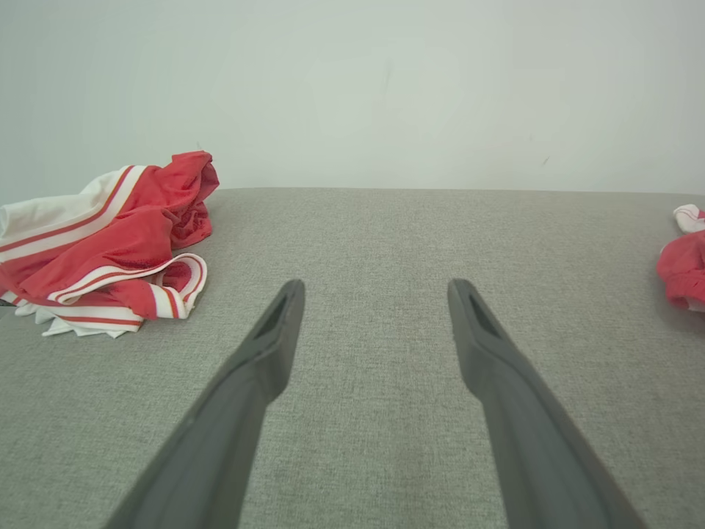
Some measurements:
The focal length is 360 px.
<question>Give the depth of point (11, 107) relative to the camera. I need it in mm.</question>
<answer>643</answer>
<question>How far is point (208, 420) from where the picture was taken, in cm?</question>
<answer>6.6</answer>
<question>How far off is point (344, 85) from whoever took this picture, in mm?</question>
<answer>572</answer>
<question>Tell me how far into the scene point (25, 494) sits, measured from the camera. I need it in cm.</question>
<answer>18.1</answer>
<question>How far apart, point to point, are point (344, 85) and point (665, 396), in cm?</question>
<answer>55.9</answer>
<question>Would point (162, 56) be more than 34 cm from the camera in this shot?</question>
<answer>Yes</answer>
